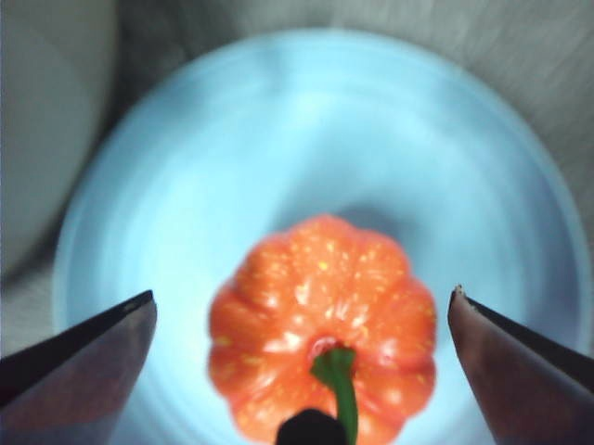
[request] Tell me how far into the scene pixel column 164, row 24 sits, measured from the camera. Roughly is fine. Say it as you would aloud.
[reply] twenty centimetres
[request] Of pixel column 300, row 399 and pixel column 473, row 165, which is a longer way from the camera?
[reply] pixel column 473, row 165
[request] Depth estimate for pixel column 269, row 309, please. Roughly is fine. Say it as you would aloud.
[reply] thirteen centimetres
